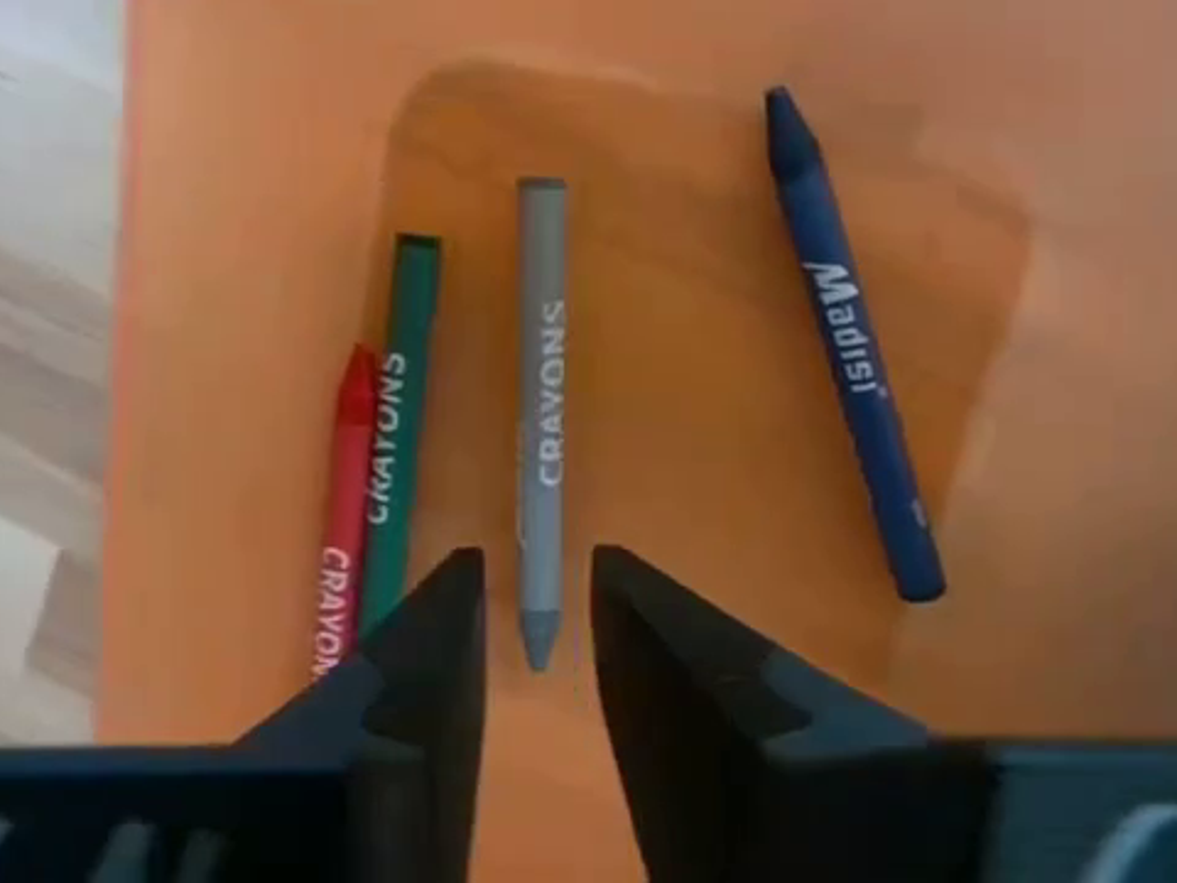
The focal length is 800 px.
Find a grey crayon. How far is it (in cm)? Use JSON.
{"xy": [540, 187], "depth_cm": 13.0}
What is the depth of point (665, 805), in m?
0.077
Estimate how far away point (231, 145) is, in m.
0.139
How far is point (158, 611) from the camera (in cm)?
16.4
